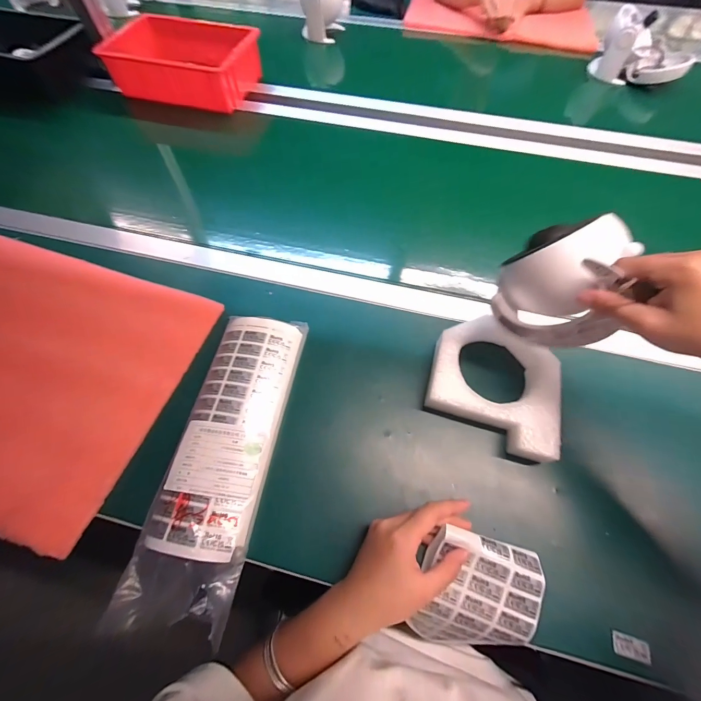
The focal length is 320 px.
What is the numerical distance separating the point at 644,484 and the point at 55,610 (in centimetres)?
176.5

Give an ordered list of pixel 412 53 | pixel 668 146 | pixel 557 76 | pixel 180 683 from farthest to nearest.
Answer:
pixel 412 53, pixel 557 76, pixel 668 146, pixel 180 683

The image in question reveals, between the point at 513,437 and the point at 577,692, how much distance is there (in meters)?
0.968

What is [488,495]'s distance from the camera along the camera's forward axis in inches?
14.33

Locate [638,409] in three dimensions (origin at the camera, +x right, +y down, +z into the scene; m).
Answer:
(0.365, 0.075, 0.406)

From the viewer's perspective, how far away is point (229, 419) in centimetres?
36.9

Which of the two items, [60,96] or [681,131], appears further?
[681,131]

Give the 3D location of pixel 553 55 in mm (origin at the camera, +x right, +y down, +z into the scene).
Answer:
(525, -765, 830)

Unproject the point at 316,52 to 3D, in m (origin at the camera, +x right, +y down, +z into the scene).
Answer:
(-0.100, -0.889, 0.955)

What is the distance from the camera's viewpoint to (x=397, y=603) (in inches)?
10.81

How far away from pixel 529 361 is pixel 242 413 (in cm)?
36.2

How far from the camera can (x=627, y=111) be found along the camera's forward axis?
31.91 inches

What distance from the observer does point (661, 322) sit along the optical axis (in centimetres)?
24.8

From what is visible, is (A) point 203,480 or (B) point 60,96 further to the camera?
(B) point 60,96

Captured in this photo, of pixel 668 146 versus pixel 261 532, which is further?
pixel 668 146

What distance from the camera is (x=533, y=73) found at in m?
0.881

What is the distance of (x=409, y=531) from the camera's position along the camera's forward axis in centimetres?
29.0

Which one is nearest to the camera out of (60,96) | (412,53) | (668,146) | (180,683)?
(180,683)

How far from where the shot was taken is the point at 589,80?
81.6 cm

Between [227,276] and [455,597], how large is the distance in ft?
1.654

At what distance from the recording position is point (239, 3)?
40.18 inches

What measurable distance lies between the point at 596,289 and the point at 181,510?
1.468 feet

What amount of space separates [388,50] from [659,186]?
0.826 m
